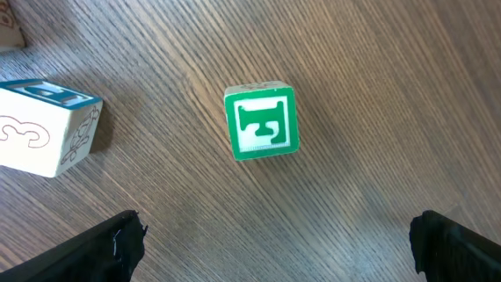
If the green-faced cube at <260, 108> tows the pale whitish block at <49, 114> behind it, which way is the pair heading in the image, left or right?
a: right
b: left
Answer:
a
Splitting the photo into two halves along a vertical line through the gripper, is the pale whitish block at <49, 114> found in the left or right part?
a: right
b: left
Answer:
b
